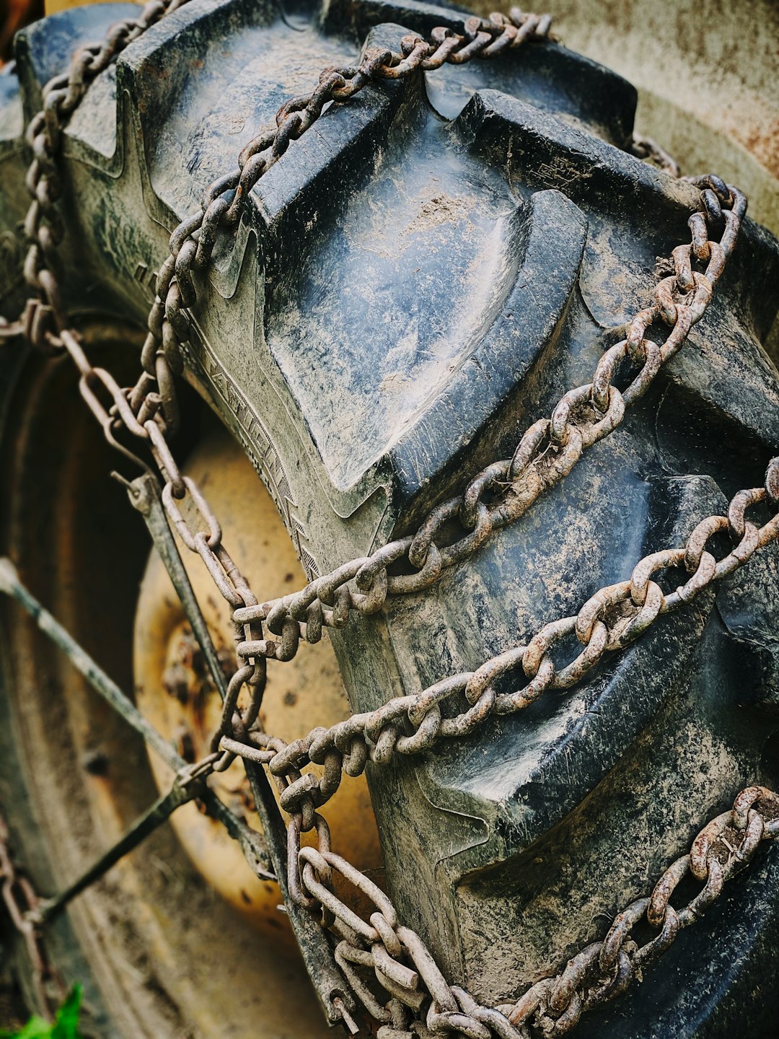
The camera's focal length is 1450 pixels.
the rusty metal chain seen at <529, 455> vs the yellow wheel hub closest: the rusty metal chain
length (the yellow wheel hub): 39.2 cm
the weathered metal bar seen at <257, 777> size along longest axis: 38.4 cm
